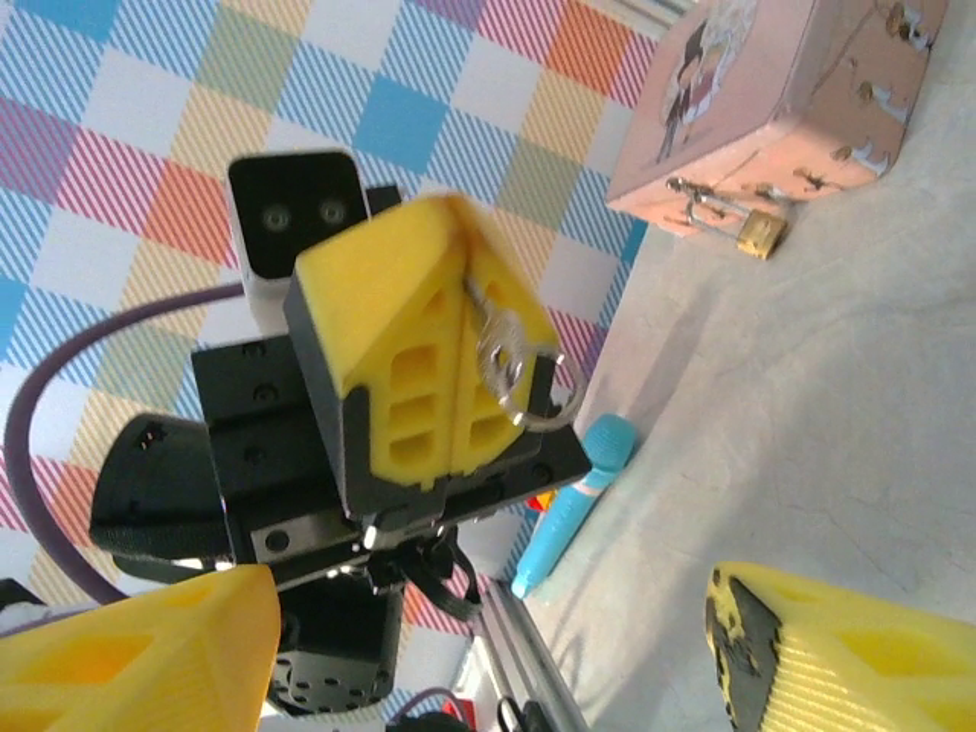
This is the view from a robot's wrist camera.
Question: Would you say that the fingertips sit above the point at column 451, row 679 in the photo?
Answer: Yes.

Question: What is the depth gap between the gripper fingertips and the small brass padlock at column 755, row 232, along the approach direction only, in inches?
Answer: Roughly 14.6 in.

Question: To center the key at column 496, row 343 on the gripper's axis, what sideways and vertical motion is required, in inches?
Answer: 0.1 in to the right, then 1.0 in up.

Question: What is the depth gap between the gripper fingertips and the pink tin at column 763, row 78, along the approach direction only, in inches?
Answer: Roughly 13.6 in.

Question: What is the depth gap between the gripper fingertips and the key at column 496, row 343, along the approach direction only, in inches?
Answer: Roughly 1.6 in.

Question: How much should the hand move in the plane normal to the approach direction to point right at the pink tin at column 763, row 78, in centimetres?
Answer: 17.3 cm to the right, then 7.1 cm up.

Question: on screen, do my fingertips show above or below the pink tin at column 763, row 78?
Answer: Below.

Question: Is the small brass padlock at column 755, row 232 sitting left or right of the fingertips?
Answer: Right.

